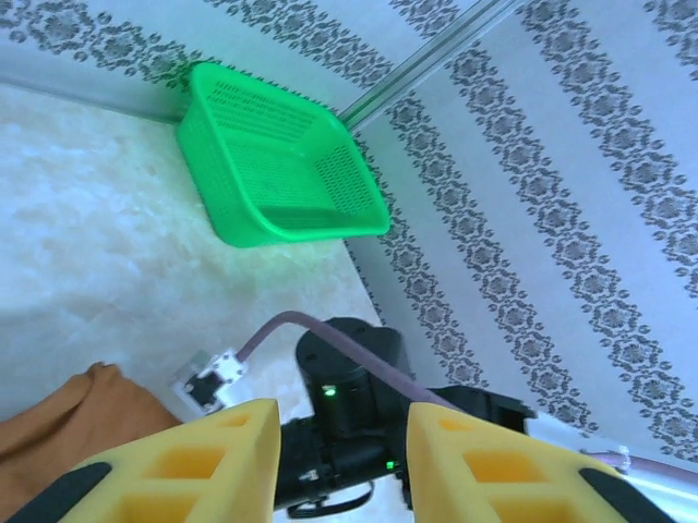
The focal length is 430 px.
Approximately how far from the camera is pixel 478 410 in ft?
0.981

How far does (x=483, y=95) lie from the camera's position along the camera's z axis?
739mm

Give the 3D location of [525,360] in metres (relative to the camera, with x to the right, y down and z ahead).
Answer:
(0.317, 0.164, 0.739)

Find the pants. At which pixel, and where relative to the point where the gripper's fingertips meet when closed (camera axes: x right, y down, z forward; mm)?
(76, 420), offset (-181, 71, 195)

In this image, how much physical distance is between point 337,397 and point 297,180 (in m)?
0.575

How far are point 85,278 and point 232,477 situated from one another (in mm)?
411

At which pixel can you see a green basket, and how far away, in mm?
(278, 163), 758 mm

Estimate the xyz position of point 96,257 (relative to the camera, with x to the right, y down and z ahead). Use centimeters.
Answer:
(-24.2, -0.7, 42.1)

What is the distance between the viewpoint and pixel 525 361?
2.425ft

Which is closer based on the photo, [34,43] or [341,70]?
[34,43]

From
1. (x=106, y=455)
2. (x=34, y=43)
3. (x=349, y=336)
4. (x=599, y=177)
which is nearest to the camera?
(x=106, y=455)

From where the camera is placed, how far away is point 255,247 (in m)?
0.618

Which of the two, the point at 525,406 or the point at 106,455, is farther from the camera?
the point at 525,406

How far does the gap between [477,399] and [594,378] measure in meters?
0.497

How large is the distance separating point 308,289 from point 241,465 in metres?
0.606

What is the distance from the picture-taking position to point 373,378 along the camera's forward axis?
10.46 inches

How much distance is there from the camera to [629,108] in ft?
2.071

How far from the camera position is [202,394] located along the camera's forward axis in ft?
0.959

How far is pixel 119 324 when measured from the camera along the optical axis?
0.408 m
